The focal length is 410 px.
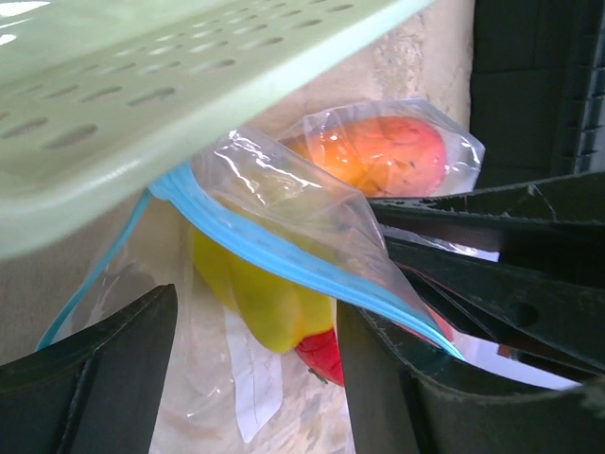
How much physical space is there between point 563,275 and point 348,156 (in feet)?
0.315

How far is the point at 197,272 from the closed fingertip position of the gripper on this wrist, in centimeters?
3.6

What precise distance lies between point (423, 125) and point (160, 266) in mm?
146

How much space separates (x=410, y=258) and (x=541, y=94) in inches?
13.53

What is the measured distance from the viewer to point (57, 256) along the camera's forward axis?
12.2cm

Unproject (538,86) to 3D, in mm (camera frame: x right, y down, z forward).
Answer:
(227, -136, 407)

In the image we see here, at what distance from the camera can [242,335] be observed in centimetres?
20.3

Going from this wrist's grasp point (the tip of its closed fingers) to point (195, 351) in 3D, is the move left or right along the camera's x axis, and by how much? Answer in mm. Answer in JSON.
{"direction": "left", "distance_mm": 31}

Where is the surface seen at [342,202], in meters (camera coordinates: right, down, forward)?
(0.014, -0.009, 0.147)

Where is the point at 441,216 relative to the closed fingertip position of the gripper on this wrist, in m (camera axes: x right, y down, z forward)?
(0.069, -0.029, 0.010)

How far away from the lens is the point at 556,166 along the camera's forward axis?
427mm

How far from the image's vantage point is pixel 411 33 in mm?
307

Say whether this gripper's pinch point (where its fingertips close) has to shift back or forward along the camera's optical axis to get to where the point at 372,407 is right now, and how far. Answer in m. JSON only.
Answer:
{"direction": "back", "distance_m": 0.052}

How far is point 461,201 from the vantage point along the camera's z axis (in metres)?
0.155

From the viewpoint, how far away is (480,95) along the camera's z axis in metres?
0.450

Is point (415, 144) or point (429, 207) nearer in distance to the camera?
point (429, 207)

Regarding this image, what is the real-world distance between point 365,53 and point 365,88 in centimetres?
2.1

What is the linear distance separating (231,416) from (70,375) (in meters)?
0.155

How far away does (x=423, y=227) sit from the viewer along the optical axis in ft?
0.553

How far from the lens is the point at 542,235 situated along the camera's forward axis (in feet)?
0.455

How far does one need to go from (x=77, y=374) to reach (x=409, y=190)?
166 millimetres

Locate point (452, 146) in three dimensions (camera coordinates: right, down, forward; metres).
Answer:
(0.077, -0.042, 0.217)

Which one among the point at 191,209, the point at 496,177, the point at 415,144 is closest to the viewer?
the point at 191,209

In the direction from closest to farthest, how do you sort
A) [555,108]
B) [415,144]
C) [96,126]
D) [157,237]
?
[96,126]
[157,237]
[415,144]
[555,108]

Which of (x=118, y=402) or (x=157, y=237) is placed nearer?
(x=118, y=402)

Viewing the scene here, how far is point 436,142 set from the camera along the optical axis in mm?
209

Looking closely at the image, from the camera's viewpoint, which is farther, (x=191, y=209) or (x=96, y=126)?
(x=191, y=209)
